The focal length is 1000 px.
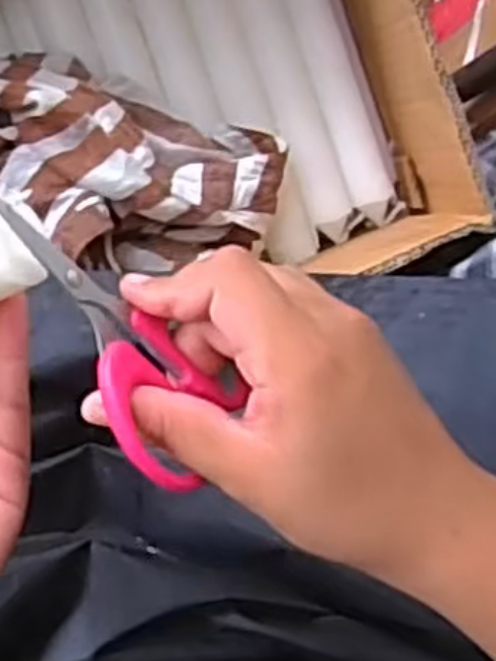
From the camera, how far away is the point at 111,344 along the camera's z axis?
31.8 centimetres

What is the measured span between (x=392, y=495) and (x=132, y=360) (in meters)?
0.090

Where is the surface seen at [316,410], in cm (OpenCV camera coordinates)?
(2.0, 2.3, 30.2)

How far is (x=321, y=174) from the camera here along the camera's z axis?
616 millimetres

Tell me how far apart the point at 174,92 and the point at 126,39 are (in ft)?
0.138

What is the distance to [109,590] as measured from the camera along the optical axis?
431 mm

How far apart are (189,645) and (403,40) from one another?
1.059 ft

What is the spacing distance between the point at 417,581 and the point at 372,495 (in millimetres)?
32

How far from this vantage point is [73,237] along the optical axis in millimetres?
519

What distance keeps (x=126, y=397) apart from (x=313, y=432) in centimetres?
5.9

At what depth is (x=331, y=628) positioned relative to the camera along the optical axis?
17.14 inches

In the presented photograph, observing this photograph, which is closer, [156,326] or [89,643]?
[156,326]

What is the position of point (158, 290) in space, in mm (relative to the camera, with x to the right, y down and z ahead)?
(-29, -13, 321)

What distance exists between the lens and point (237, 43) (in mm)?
596

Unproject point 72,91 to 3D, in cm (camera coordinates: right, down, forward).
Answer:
(-9.6, -13.1, 53.1)

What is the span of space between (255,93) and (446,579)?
1.194 ft

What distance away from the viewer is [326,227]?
2.028 feet

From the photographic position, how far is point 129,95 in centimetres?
55.8

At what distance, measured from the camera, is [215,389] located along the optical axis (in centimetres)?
33.6
